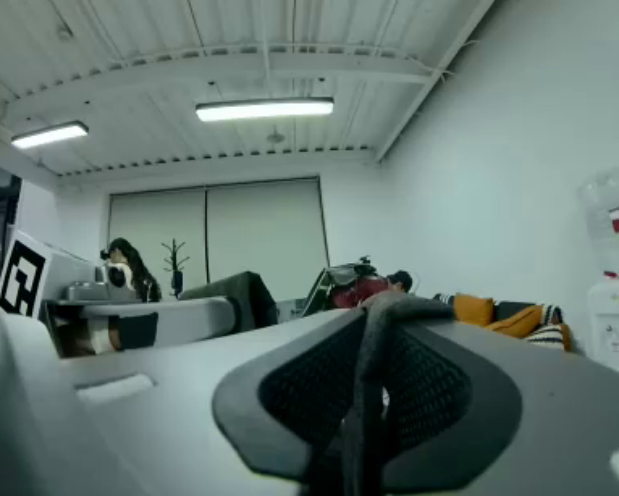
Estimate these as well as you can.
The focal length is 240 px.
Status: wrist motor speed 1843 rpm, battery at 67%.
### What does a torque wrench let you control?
How tightly a fastener is turned

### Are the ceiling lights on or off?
The ceiling lights are on.

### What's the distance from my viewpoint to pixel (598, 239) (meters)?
0.57 metres

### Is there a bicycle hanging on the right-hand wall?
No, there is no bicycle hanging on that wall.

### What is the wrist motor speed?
1843 rpm

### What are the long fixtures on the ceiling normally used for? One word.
Lighting

